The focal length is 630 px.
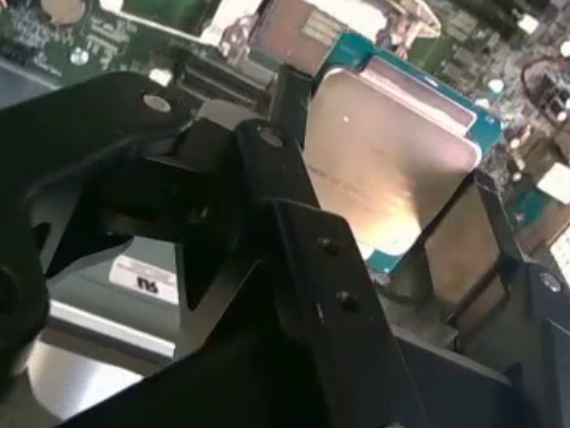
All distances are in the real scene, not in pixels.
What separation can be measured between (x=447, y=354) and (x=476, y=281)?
4.0cm

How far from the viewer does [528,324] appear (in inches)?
3.89

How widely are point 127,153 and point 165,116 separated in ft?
0.039

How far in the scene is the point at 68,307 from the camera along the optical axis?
21.8 centimetres

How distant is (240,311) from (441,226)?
74 mm

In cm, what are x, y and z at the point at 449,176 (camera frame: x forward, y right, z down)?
(14.4, 3.9, -0.9)

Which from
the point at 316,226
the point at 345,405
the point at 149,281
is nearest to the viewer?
the point at 345,405

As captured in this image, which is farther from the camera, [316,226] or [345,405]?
[316,226]

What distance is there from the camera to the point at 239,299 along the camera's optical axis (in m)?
0.092

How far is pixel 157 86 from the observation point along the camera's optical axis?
112 millimetres

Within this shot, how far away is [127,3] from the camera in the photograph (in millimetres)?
308

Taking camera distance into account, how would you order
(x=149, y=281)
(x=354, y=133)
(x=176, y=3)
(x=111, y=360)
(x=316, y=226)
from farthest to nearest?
(x=176, y=3) → (x=149, y=281) → (x=111, y=360) → (x=354, y=133) → (x=316, y=226)

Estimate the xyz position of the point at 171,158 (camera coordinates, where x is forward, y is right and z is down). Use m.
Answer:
(0.103, -0.018, -0.009)

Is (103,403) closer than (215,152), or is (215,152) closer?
(103,403)

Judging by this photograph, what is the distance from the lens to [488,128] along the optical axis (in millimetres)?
138

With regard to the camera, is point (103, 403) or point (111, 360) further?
point (111, 360)

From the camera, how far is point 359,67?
0.431ft

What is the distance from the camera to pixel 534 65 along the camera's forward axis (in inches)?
12.24

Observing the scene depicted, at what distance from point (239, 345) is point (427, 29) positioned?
10.27 inches

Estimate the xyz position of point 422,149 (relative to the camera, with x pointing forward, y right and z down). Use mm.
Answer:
(140, 31, -15)

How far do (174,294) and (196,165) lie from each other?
0.164 metres

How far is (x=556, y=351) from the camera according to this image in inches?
3.47
